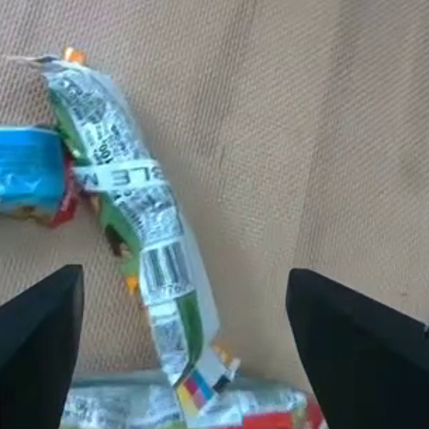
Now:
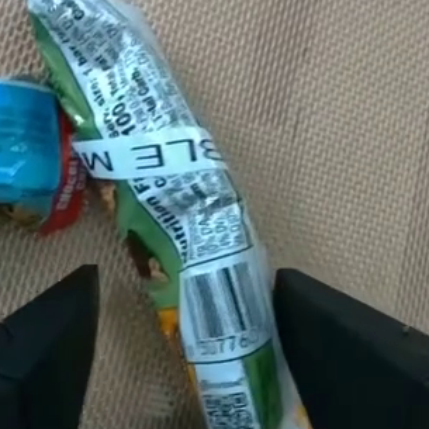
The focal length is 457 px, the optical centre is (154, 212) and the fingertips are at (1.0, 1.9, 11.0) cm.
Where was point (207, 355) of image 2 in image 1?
[156, 299]
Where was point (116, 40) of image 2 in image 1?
[102, 106]
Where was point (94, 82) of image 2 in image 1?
[87, 130]
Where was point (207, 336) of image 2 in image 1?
[155, 287]
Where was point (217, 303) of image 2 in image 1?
[162, 266]
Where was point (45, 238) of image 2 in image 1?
[52, 230]
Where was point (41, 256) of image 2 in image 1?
[49, 242]
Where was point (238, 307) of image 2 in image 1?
[174, 269]
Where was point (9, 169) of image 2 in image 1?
[32, 184]
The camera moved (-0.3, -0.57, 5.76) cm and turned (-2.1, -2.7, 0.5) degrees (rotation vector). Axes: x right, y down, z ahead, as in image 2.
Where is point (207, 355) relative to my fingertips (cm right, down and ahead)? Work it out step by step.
Match in image 1: (156, 299)
Lens distortion: small
Without the rotation = (156, 299) rotated by (2.1, 2.7, -0.5) degrees = (178, 282)
Parallax in y = 282 − 355 = -73 px
Pixels from centre = 282 − 212 = 70 px
Depth = (focal length × move down − pixels from centre × move ahead) ÷ parallax = (457 × (-0.57) − 70 × 5.76) ÷ (-73) = (-260.49 − 403.2) ÷ (-73) = -663.69 ÷ (-73) = 9.1 cm
Right of the camera = (x − centre x) × depth ÷ focal length = (207 − 154) × 9.1 ÷ 457 = 1.1 cm
Down from the camera = (y − centre y) × depth ÷ focal length = (355 − 212) × 9.1 ÷ 457 = 2.8 cm
Offset = (right, down, depth) − fingertips = (1.1, 2.8, 9.1) − (1.0, 1.9, 11.0) = (0.1, 0.9, -1.9) cm
Between the fingers? yes
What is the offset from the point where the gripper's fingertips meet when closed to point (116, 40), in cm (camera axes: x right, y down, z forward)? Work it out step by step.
Match in image 1: (102, 106)
Lens distortion: small
Without the rotation = (102, 106) rotated by (2.1, 2.7, -0.5) degrees = (122, 89)
Parallax in y = 89 − 40 = 49 px
Pixels from centre = 89 − 212 = -123 px
Depth = (focal length × move down − pixels from centre × move ahead) ÷ parallax = (457 × (-0.57) − (-123) × 5.76) ÷ 49 = (-260.49 − (-708.48)) ÷ 49 = 447.99 ÷ 49 = 9.1 cm
Right of the camera = (x − centre x) × depth ÷ focal length = (116 − 154) × 9.1 ÷ 457 = -0.8 cm
Down from the camera = (y − centre y) × depth ÷ focal length = (40 − 212) × 9.1 ÷ 457 = -3.4 cm
Offset = (right, down, depth) − fingertips = (-0.8, -3.4, 9.1) − (1.0, 1.9, 11.0) = (-1.8, -5.3, -1.9) cm
Between the fingers? no
